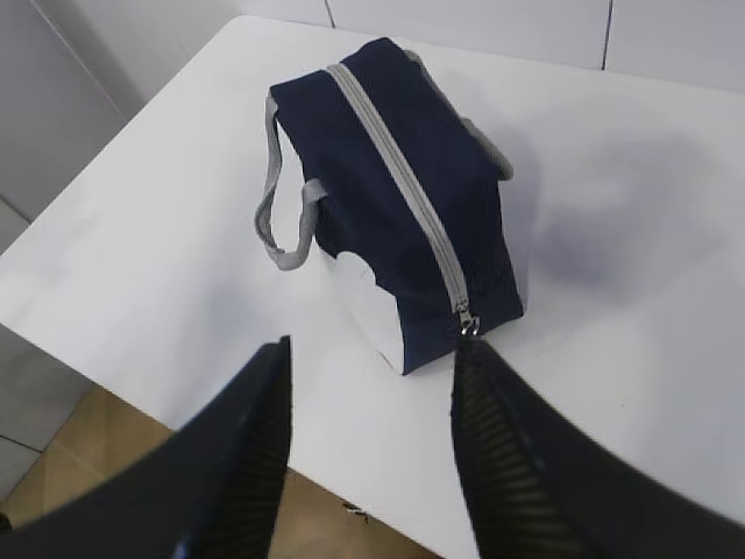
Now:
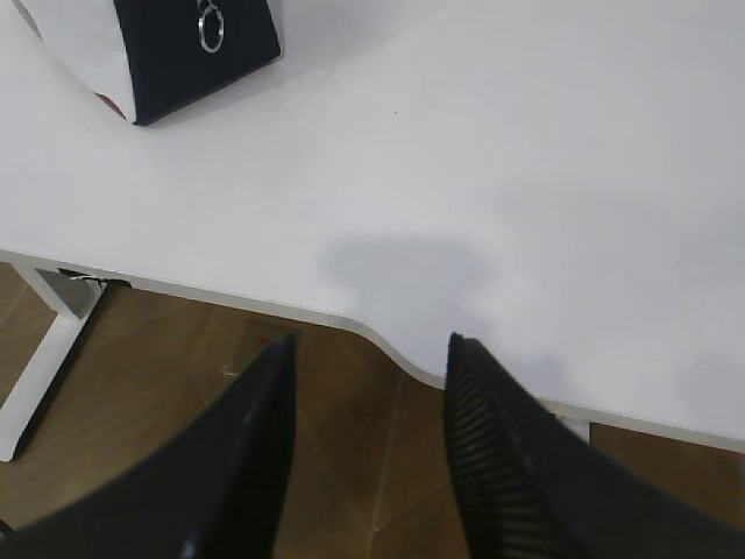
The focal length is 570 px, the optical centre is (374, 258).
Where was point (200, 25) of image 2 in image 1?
[462, 327]
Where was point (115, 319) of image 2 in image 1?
hidden
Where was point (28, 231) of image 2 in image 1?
[323, 462]
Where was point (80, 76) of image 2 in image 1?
[368, 330]
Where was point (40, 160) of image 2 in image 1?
[333, 392]
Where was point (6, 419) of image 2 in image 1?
hidden
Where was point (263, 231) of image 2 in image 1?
hidden
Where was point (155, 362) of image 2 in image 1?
hidden
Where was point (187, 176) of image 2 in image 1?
[436, 432]
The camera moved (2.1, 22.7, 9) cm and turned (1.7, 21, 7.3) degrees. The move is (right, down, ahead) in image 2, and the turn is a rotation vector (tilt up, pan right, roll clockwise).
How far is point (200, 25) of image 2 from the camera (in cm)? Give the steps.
Match in image 1: (462, 327)
Lens distortion: small
Without the rotation = (462, 327) rotated by (-1.7, -21, -7.3) degrees = (260, 347)
Shift in y = 347 - 25 = 322 px
Pixels from centre = 347 - 258 = 89 px
Depth = (focal length * move down - pixels from centre * move ahead) / shift = (570 * 22.7 - 89 * 9) / 322 = (12939 - 801) / 322 = 12138 / 322 = 37.7 cm
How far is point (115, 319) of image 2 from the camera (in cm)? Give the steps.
Match in image 1: hidden, so can't triangulate
Depth ~ 121.6 cm
